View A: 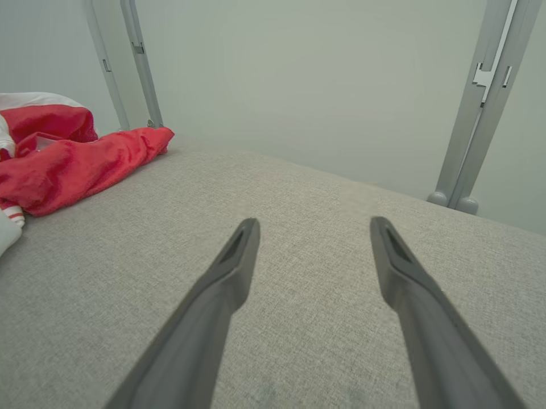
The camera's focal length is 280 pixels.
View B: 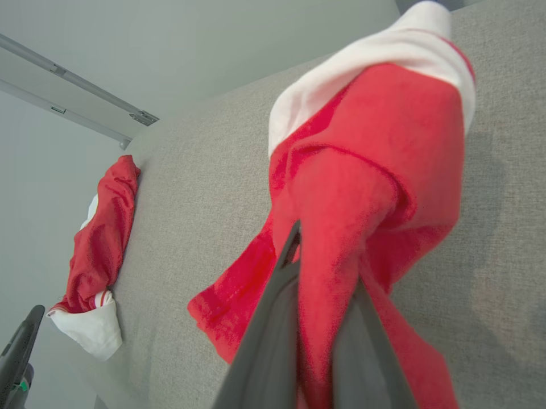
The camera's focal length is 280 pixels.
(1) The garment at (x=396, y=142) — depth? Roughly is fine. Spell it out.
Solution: eight centimetres
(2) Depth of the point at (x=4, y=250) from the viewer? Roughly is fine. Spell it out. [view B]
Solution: eighty-four centimetres
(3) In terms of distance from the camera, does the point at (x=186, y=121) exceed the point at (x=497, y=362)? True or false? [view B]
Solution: true
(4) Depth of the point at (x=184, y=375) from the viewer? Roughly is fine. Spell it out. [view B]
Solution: twenty-eight centimetres
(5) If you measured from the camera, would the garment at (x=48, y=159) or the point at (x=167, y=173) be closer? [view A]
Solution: the garment at (x=48, y=159)
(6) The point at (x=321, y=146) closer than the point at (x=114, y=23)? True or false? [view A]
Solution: true
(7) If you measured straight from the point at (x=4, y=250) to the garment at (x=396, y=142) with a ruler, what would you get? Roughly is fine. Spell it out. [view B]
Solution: one hundred ten centimetres
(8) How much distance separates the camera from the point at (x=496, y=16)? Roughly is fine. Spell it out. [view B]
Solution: seventeen centimetres
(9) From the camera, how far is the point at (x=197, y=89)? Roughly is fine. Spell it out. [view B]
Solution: eighty-six centimetres
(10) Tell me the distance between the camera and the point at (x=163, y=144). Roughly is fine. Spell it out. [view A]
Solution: forty-four centimetres
